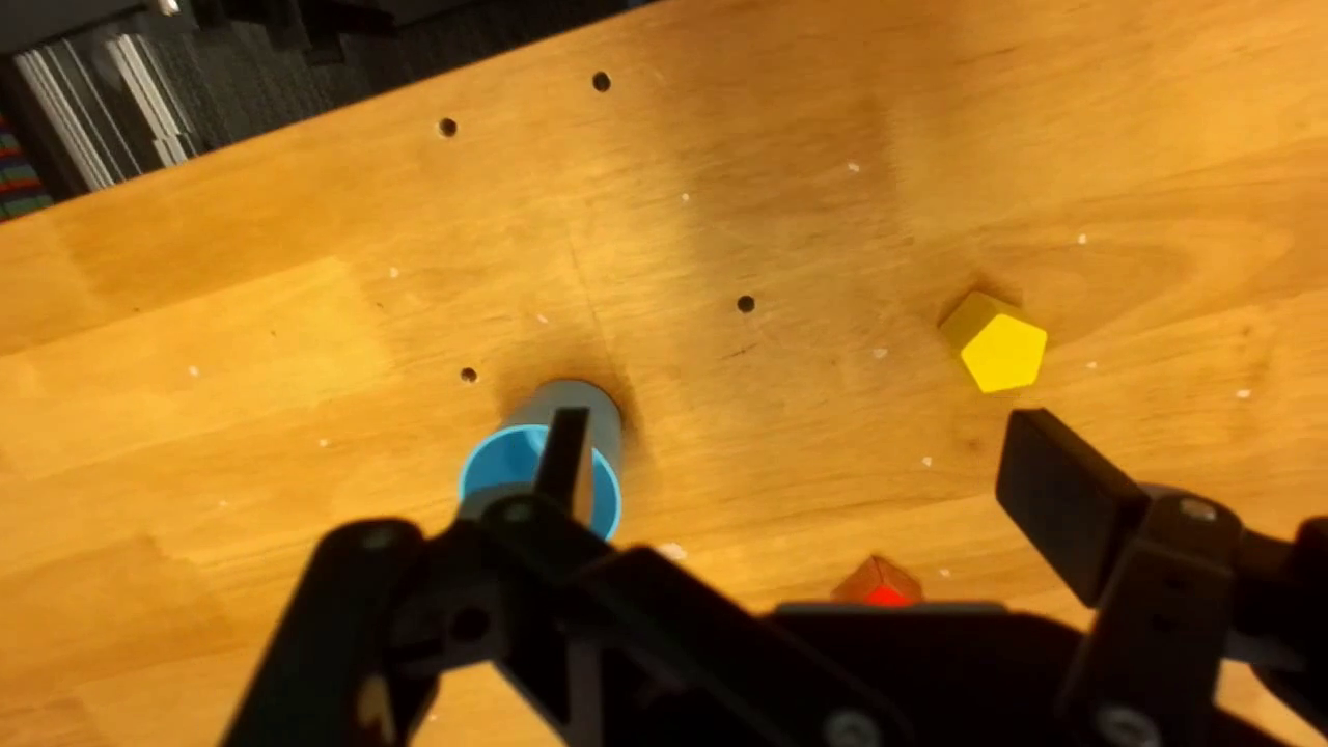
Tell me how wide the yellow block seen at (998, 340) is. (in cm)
3.6 cm
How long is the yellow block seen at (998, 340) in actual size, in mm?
52 mm
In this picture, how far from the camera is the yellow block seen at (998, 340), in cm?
37.8 cm
